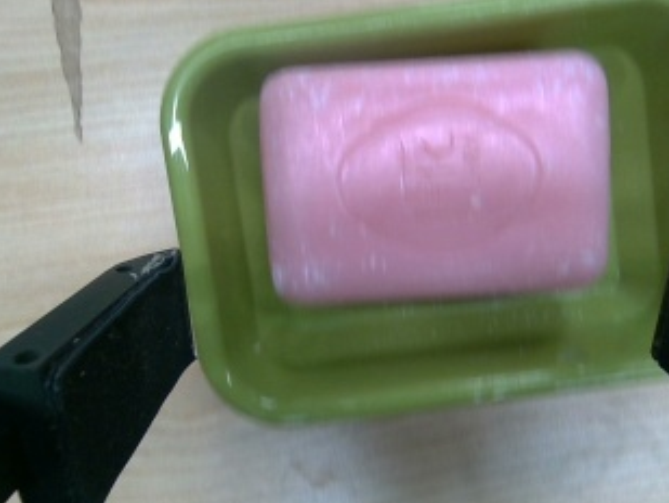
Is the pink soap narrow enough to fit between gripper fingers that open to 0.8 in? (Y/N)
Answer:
N
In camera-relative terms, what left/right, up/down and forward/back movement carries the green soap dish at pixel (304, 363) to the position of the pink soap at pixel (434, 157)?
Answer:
right 1.2 in, up 1.9 in, back 1.0 in
